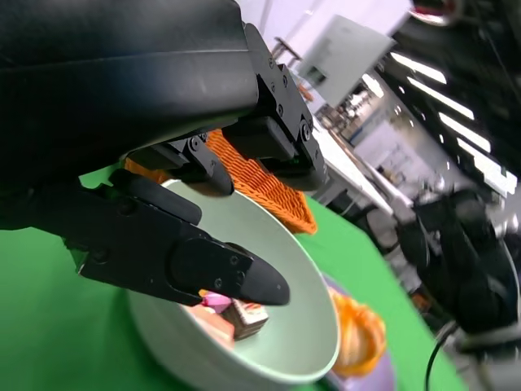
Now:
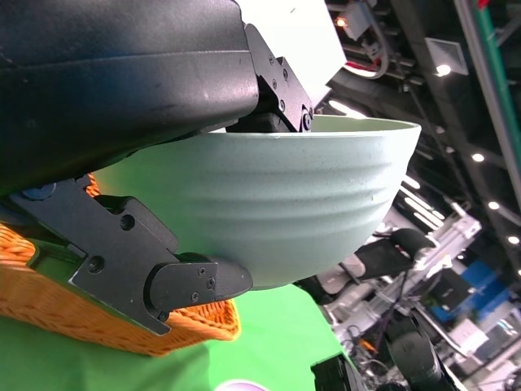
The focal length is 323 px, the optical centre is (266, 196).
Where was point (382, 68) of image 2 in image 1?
[455, 12]
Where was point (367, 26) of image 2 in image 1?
out of view
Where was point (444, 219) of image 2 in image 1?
[516, 180]
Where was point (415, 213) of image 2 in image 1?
[483, 174]
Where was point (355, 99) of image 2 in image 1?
[421, 50]
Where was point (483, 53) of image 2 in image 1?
out of view
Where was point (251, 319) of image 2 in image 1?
[318, 240]
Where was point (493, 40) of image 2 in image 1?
out of view
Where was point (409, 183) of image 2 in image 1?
[478, 142]
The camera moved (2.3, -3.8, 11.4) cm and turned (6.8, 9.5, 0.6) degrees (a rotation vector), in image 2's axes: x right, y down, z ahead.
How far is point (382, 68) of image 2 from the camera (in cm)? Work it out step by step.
Match in image 1: (455, 12)
Lens distortion: small
Corrected for the turn = (455, 12) rotated by (-6.8, -9.5, -0.6) degrees = (380, 70)
Parallax in x = 380 - 382 = -2 px, too small to triangulate
Estimated depth ≈ 405.2 cm
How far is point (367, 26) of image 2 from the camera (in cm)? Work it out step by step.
Match in image 1: out of view, so can't triangulate
Estimated depth ≈ 367.3 cm
